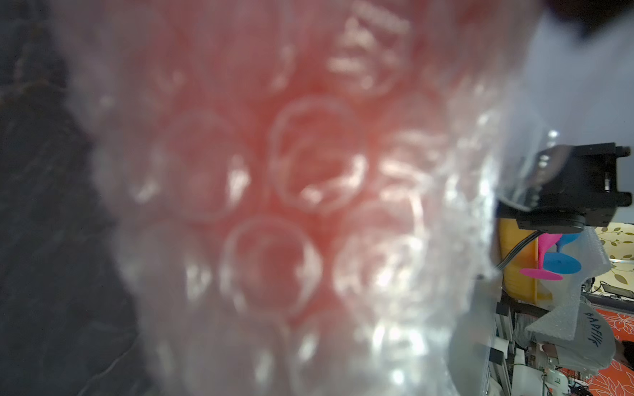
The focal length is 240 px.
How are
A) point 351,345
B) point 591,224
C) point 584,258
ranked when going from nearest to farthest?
point 351,345 < point 591,224 < point 584,258

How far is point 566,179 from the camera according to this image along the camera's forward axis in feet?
0.818

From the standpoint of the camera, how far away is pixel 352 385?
2.52 inches

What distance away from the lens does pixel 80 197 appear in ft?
0.231

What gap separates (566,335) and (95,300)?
34.22 inches

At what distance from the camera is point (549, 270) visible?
1.892 ft

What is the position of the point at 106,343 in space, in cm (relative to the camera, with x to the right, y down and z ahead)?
(-6.9, 4.4, 7.6)

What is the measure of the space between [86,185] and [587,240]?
821mm

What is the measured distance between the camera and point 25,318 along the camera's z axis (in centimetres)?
6.3

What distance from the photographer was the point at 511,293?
66.9 cm

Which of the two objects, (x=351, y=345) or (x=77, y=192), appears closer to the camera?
(x=77, y=192)

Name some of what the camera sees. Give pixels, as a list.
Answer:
- bubble wrap (392, 287)
- wine glass (299, 156)

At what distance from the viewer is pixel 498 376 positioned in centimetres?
60.7

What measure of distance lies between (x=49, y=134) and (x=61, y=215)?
0.071 ft

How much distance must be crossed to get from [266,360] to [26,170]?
9.3 cm

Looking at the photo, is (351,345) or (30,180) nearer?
(30,180)

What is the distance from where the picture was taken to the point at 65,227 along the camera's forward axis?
0.224 ft

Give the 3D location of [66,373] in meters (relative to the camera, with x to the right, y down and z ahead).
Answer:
(-0.075, 0.049, 0.069)
